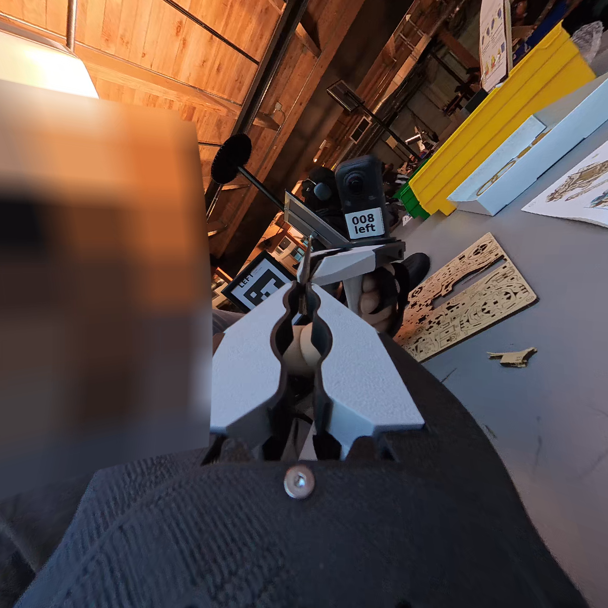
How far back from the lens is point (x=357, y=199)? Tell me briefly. About 0.268 metres from the camera.
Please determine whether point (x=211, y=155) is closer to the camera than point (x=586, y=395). No.
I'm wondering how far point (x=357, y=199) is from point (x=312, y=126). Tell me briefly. Roughly 5.712 metres.
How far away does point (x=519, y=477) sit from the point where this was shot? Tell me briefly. It's about 0.113 metres away.
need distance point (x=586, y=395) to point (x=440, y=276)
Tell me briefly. Roughly 0.234 metres.
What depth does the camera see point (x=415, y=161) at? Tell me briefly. Roughly 3.861 metres from the viewpoint.
